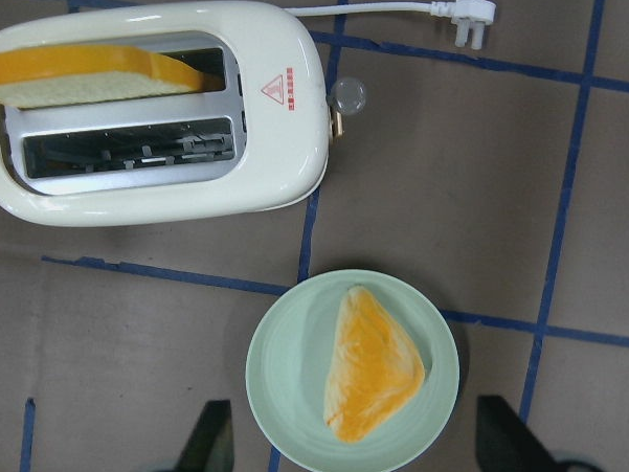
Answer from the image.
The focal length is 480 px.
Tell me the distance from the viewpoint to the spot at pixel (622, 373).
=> It's roughly 47 cm from the lens.
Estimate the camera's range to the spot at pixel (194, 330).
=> Approximately 47 cm.
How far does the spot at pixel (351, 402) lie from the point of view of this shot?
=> It's about 43 cm away.
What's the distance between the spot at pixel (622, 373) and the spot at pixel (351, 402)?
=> Roughly 28 cm in a straight line.
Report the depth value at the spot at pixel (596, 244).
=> It's 46 cm away.
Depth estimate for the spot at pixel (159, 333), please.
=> The depth is 47 cm.
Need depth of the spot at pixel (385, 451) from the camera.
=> Roughly 47 cm.
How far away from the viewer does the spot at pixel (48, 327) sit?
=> Looks like 47 cm.
